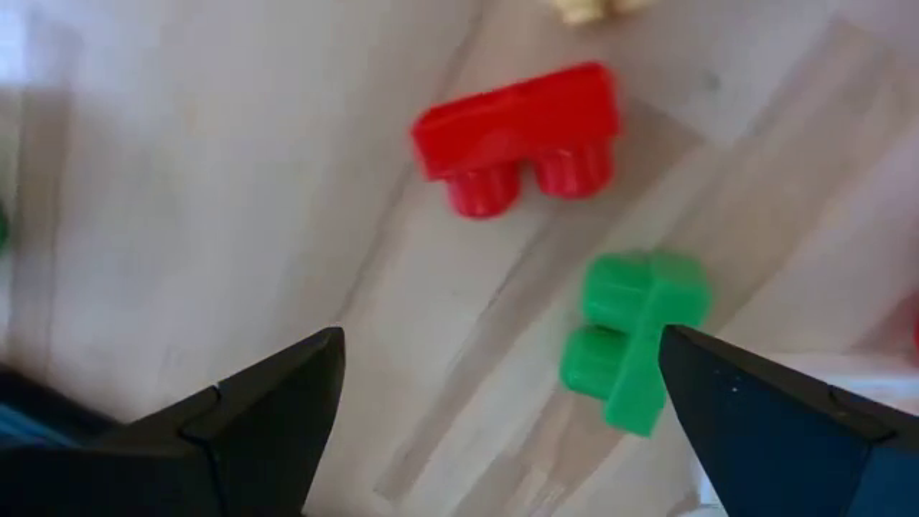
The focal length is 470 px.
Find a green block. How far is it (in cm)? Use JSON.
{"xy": [646, 287], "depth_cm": 16.3}
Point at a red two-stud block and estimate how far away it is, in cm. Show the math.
Position in the image: (540, 122)
Opposite edges: (425, 176), (617, 120)
Span in the image = √((617 − 425)² + (176 − 120)²) = 200 px
True span ≈ 6.1 cm
Distance from the camera = focal length × true span / span in the image = 470 × 6.1 / 200 = 14.3 cm
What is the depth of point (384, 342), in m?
0.219
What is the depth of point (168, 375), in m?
0.250
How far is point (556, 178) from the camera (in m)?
0.152
